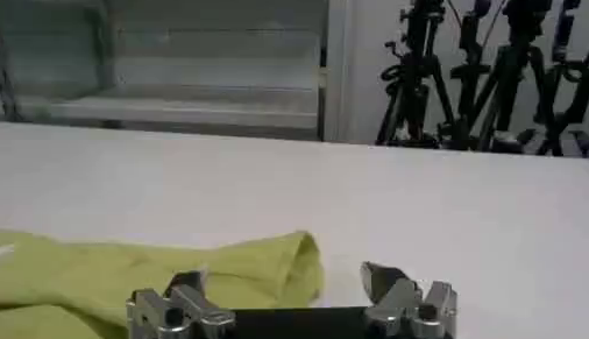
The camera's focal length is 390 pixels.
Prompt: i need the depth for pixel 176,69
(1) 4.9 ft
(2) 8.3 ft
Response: (1)

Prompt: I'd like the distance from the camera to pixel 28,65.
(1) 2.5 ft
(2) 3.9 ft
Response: (2)

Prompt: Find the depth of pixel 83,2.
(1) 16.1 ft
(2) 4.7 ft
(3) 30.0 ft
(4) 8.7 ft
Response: (2)

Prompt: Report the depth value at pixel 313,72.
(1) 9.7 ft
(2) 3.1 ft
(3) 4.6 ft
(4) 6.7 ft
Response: (3)

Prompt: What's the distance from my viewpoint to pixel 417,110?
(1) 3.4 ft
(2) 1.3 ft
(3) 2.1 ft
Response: (1)

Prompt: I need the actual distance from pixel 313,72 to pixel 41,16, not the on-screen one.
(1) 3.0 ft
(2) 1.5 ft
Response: (1)

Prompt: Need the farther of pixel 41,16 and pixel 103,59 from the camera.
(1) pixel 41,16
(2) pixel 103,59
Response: (2)

